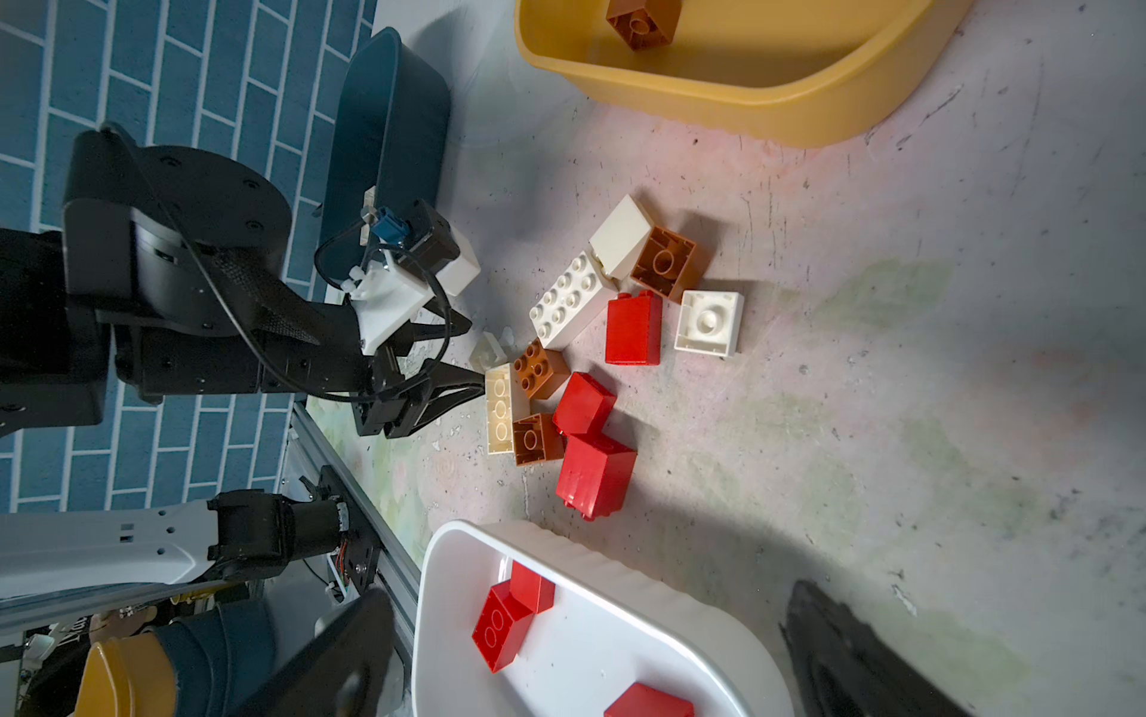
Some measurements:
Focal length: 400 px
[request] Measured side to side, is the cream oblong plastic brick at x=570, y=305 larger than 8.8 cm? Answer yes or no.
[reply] No
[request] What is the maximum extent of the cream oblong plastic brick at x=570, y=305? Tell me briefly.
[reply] Maybe 6.7 cm.
